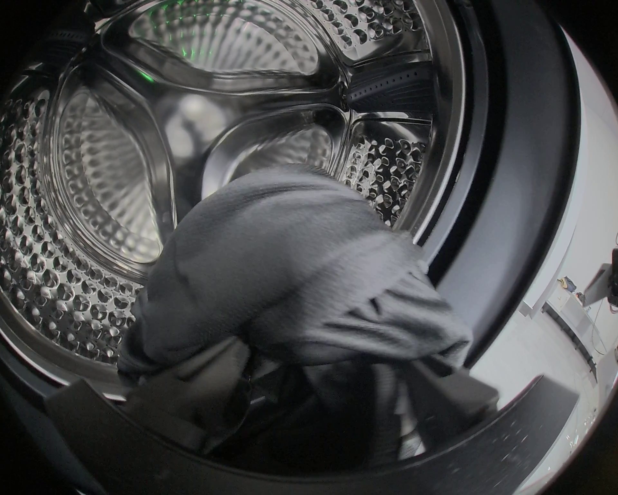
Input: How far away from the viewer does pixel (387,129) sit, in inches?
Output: 8.0 inches
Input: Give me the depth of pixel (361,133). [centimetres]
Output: 24.5 centimetres
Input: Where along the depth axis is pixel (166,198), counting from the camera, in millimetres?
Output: 169 millimetres
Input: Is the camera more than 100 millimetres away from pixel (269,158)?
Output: Yes
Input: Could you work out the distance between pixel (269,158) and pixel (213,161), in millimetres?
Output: 83 millimetres
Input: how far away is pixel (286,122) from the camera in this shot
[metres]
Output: 0.205 metres
